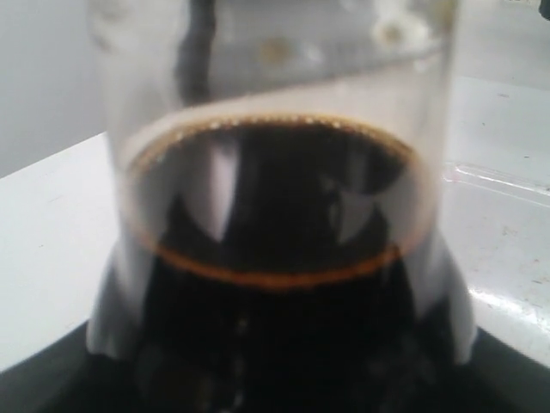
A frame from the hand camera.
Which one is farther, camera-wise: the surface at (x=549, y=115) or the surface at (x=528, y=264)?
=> The surface at (x=549, y=115).
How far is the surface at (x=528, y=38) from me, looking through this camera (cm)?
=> ~77.6 centimeters.
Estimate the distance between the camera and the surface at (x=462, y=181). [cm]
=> ~39.7 centimeters.
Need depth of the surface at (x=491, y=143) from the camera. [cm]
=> ~45.4 centimeters.
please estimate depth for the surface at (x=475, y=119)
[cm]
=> ~50.6 centimeters.
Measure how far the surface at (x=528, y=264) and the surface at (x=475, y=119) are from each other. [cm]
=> ~24.9 centimeters.
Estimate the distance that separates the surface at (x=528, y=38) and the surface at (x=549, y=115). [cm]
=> ~35.2 centimeters.
